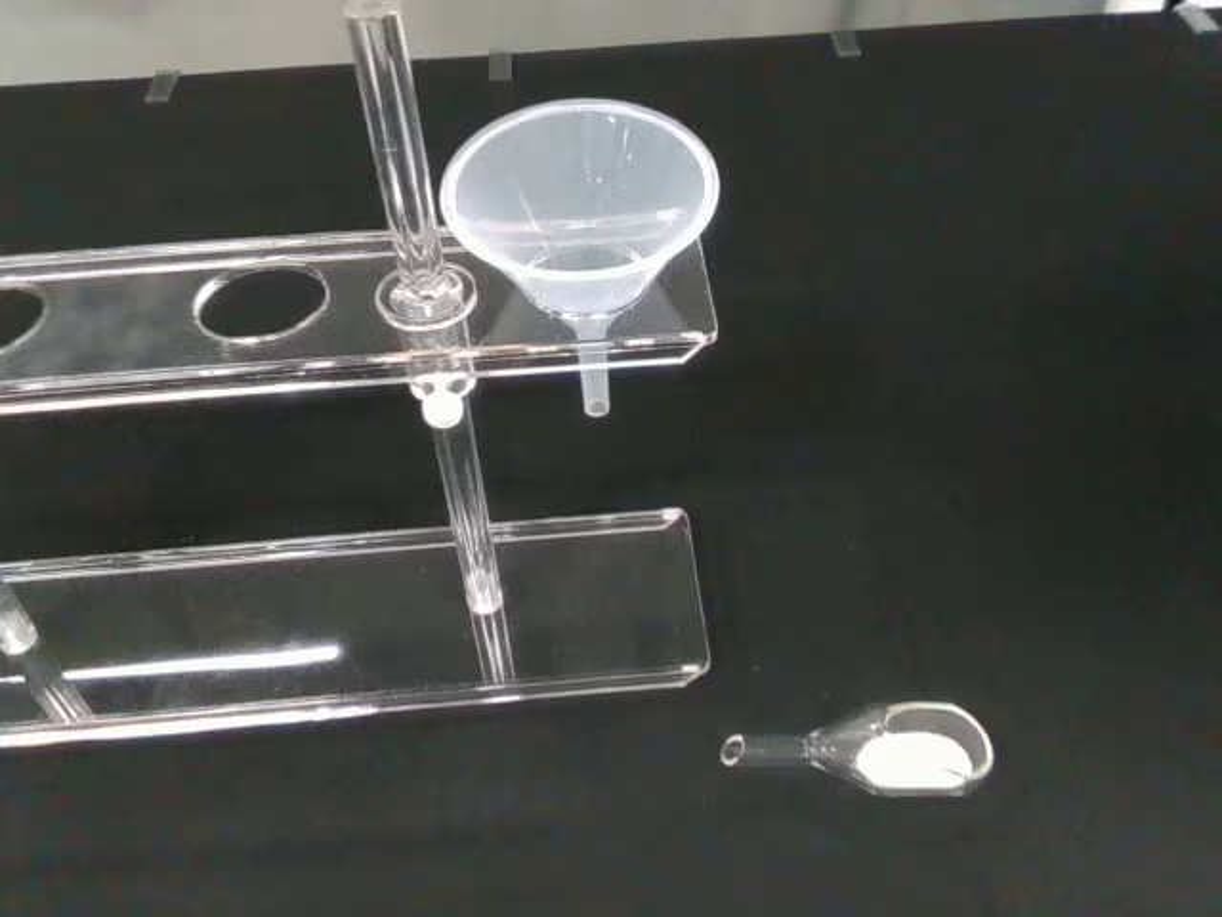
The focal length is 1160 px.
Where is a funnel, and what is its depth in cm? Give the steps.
Position in the image: (581, 207)
Opposite edges: (519, 290), (705, 150)
Apparent size = √((705 − 519)² + (290 − 150)²) = 233 px
Physical size ≈ 7.7 cm
Depth = focal length × physical size / apparent size = 1160 × 7.7 / 233 = 38.3 cm
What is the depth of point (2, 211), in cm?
78.5
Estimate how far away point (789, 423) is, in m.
0.622
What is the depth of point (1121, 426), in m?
0.612
